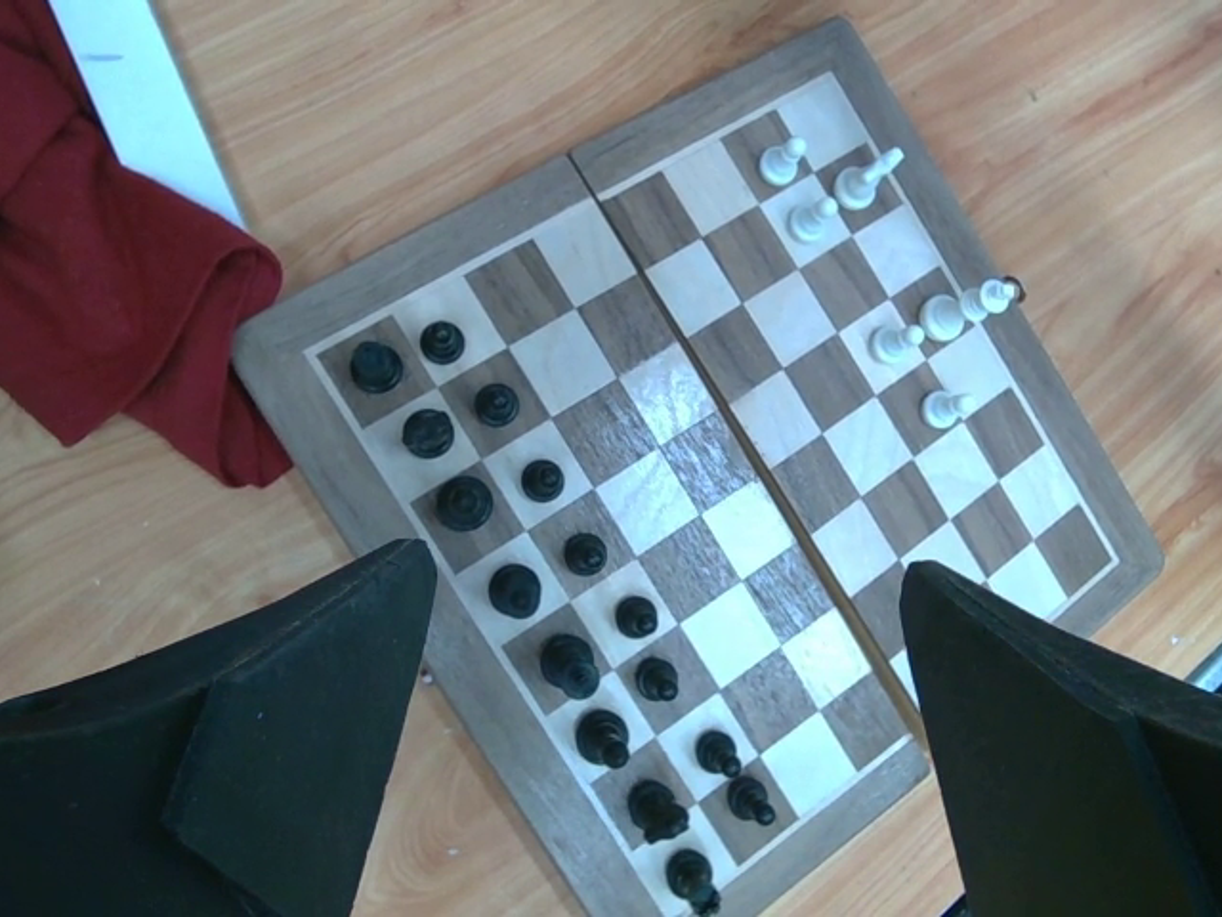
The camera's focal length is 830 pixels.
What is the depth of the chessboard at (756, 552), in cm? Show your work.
Real span ~ 28.6 cm
Edges: (530, 173), (901, 795)
Apparent span = sqrt((901 - 530)**2 + (795 - 173)**2) = 724 px
Distance = focal length * real span / apparent span = 830 * 28.6 / 724 = 32.8 cm
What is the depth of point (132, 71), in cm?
28.2
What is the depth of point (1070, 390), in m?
0.369
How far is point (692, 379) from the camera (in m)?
0.322
